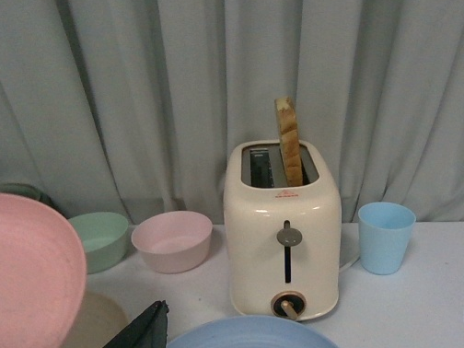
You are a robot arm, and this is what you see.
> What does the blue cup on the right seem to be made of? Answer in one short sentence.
It seems to be made of plastic.
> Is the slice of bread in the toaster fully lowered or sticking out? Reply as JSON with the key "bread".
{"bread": "sticking out"}
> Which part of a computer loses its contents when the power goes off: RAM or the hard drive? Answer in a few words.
The RAM
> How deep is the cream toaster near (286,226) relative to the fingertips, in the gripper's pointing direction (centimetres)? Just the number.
23.6
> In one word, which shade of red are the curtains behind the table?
Grey
